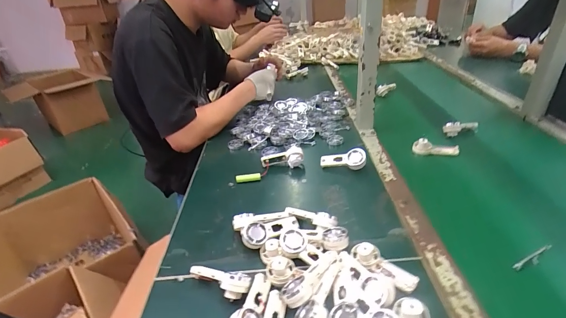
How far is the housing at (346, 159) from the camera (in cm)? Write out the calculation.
Endpoints: (320, 166), (366, 155)
True size ~ 10.2 cm
Size in the image = sqrt((366 - 320)**2 + (166 - 155)**2) = 47 px
Focal length ~ 310 px
Depth = focal length * true size / size in the image = 310 * 10.2 / 47 = 67.3 cm
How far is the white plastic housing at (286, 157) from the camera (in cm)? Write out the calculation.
Endpoints: (261, 164), (303, 154)
True size ~ 9.6 cm
Size in the image = sqrt((303 - 261)**2 + (164 - 154)**2) = 43 px
Depth = focal length * true size / size in the image = 310 * 9.6 / 43 = 69.2 cm
